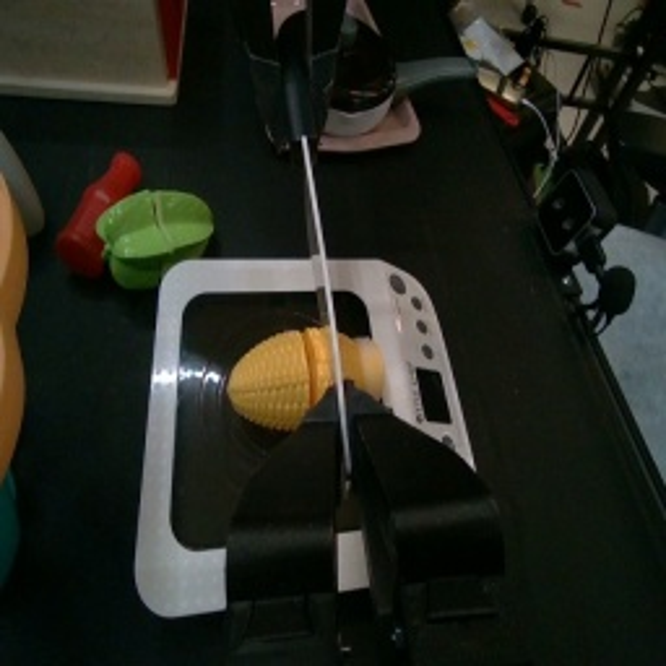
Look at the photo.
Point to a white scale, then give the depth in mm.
(201,417), 202mm
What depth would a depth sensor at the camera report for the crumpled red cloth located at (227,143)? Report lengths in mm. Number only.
not found
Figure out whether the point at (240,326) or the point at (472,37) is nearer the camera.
point at (240,326)
